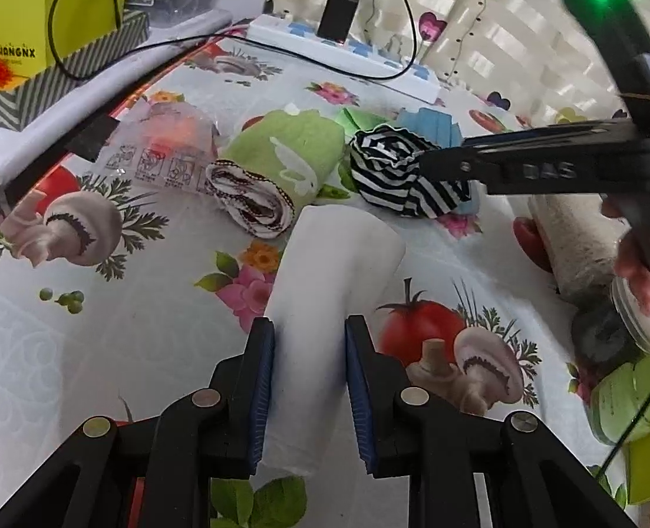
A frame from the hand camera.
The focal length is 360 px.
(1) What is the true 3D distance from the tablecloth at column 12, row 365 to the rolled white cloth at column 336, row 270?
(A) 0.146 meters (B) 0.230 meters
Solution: A
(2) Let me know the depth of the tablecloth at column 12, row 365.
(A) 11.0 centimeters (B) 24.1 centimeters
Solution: A
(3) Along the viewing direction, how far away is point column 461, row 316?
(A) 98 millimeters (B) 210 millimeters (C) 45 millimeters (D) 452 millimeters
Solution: B
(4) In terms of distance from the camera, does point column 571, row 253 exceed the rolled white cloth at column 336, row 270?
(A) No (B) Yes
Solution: B
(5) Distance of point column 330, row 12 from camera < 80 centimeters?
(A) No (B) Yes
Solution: B
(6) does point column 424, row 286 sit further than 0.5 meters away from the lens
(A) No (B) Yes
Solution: A
